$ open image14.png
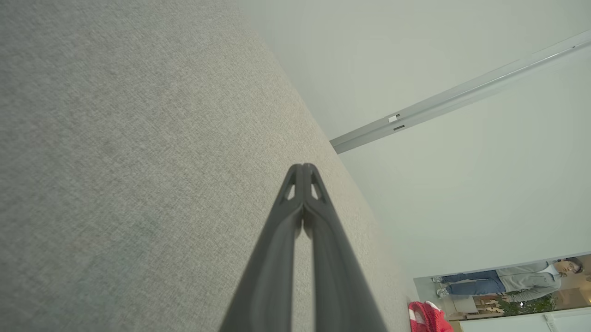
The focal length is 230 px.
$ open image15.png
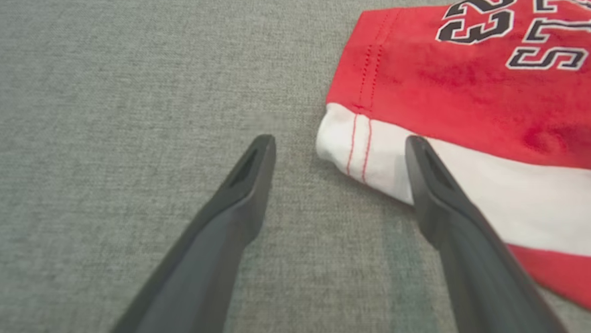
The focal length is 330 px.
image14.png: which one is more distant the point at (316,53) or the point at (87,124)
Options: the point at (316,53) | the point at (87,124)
the point at (316,53)

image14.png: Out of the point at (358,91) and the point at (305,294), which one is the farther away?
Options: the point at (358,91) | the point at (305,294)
the point at (358,91)

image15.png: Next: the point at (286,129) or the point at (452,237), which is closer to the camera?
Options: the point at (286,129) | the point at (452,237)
the point at (452,237)

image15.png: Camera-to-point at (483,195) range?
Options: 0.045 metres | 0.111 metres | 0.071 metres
0.111 metres

